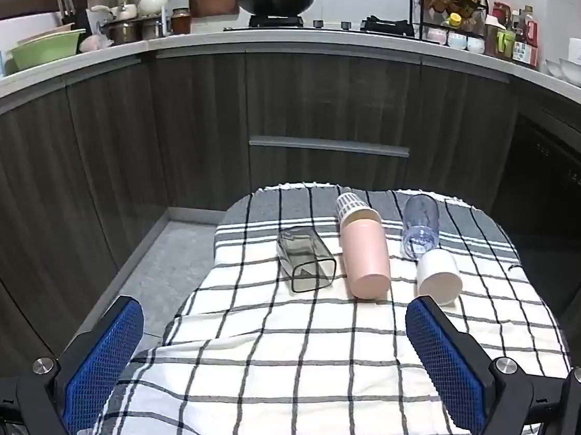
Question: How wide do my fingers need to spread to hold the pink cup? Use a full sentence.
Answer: To grasp the pink cup, the gripper must open about 2.6 inches.

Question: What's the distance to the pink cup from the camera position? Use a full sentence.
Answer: Relative to the camera, the pink cup sits at a depth of 17.9 inches.

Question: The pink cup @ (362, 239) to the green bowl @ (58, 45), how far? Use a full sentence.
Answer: The direct distance between the pink cup @ (362, 239) and the green bowl @ (58, 45) works out to 46.3 inches.

